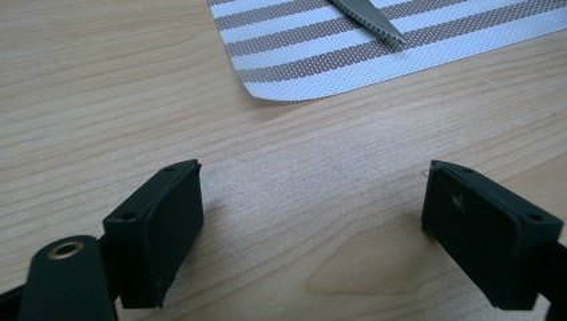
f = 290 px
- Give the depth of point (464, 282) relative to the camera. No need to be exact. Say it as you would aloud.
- nine centimetres
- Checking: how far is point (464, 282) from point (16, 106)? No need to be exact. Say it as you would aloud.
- nineteen centimetres
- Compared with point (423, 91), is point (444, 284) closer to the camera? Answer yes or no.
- yes
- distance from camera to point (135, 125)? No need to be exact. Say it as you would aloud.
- twelve centimetres
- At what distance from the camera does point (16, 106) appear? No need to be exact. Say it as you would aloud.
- thirteen centimetres
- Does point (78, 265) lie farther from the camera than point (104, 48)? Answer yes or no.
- no
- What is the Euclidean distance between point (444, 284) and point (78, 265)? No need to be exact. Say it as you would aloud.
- ten centimetres
